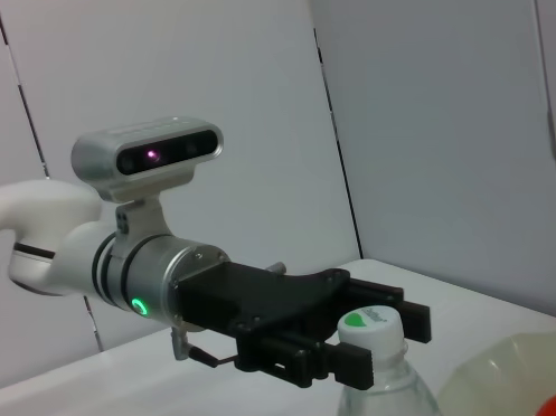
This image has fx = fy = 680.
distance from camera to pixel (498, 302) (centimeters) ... 76.3
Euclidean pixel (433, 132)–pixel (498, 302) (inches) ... 8.3
